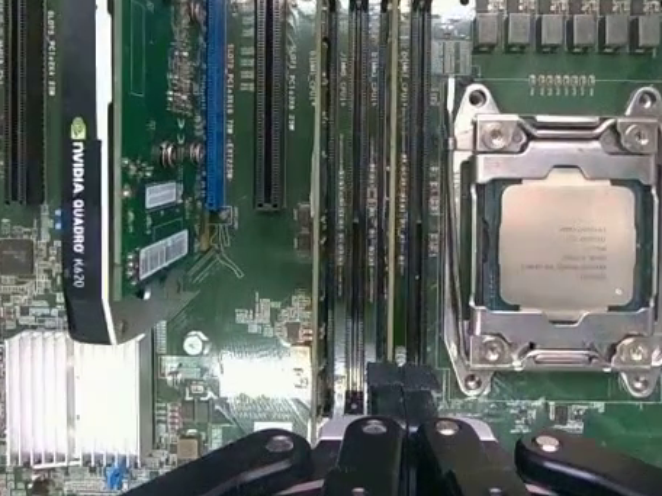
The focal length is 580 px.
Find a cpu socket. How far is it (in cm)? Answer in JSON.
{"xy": [568, 231], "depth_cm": 18.3}
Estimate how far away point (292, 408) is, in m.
0.193
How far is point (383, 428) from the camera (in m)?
0.115
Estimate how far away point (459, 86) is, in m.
0.189
